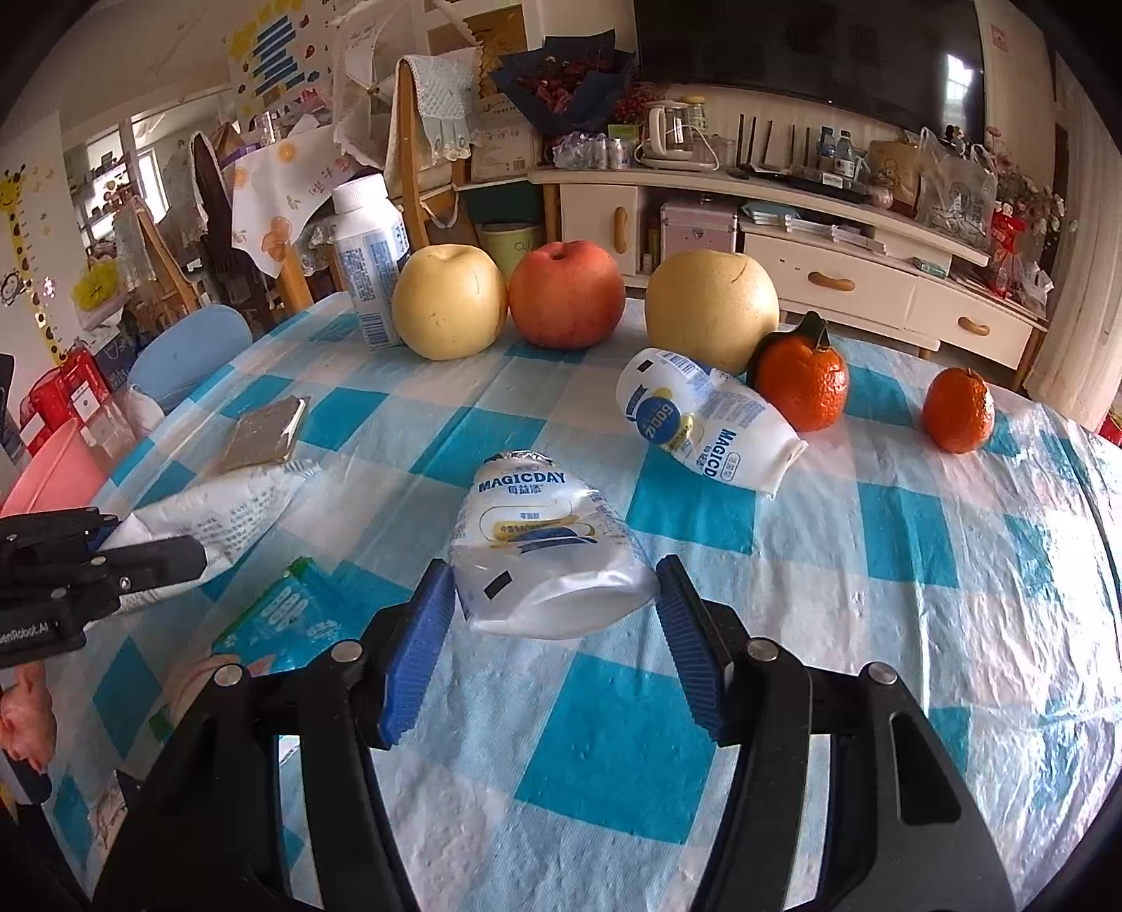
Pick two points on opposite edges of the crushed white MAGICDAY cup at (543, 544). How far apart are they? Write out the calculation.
True span ≈ 5.1 cm
Edge pixels: (453, 567), (625, 524)
Apparent span = √((625 - 453)² + (567 - 524)²) = 177 px
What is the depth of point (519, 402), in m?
0.244
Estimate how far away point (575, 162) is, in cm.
102.6
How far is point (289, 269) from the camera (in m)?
1.094
